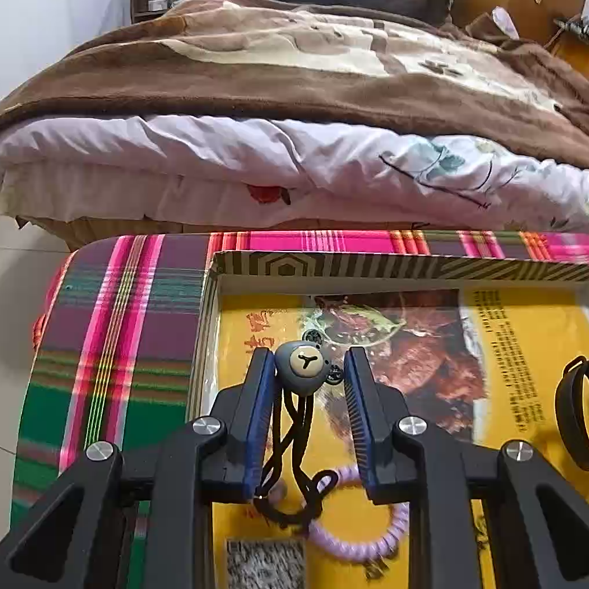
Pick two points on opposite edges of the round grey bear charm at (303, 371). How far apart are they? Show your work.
Physical span ≈ 2.1 cm
Edge pixels: (285, 342), (316, 390)
Span in the image = √((316 − 285)² + (390 − 342)²) = 57 px
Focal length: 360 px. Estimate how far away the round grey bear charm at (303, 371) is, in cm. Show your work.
Distance = focal length × physical span ÷ span in the image = 360 × 2.1 ÷ 57 = 13.3 cm
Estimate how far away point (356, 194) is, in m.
0.50
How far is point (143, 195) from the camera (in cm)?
49.8
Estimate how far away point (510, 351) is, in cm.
21.6
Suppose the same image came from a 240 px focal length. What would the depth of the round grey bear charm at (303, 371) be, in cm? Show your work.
Distance = focal length × physical span ÷ span in the image = 240 × 2.1 ÷ 57 = 8.8 cm
